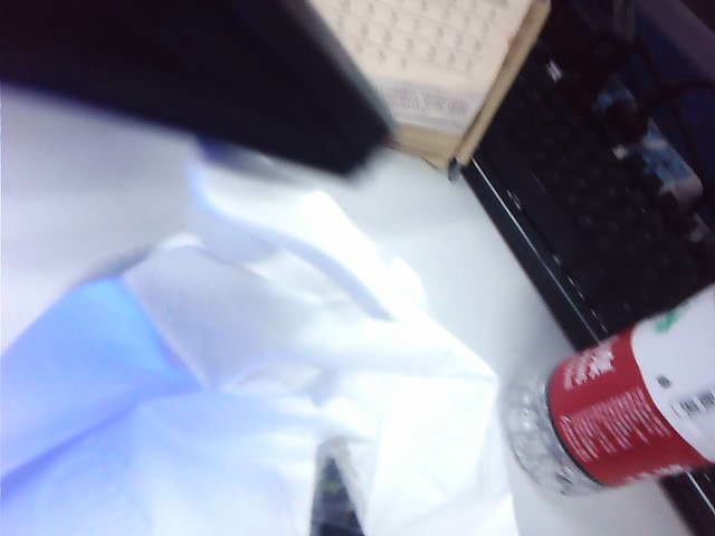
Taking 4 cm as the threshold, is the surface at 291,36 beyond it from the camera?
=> yes
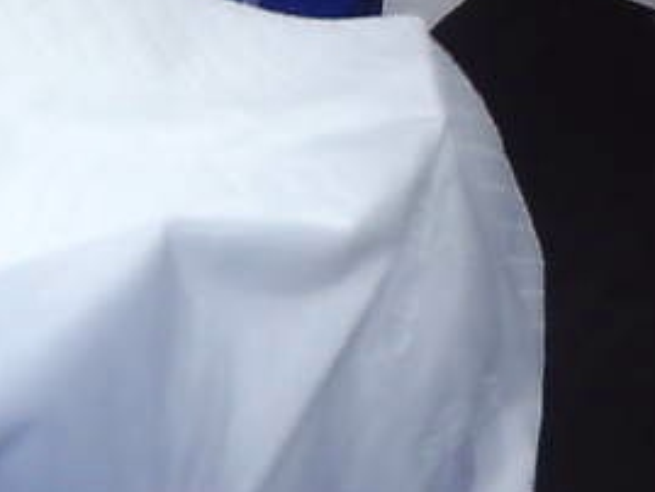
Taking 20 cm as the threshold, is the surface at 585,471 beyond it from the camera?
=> no
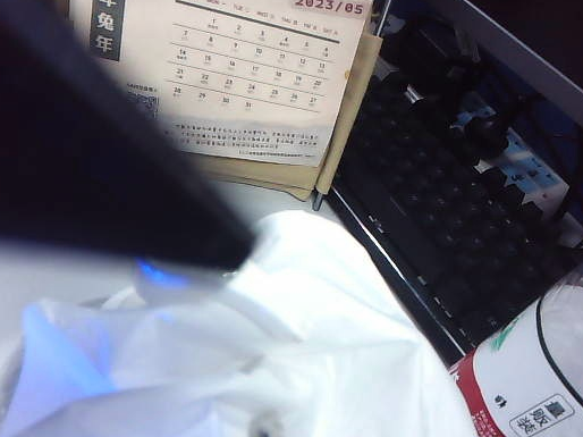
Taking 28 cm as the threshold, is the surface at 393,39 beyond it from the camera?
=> yes
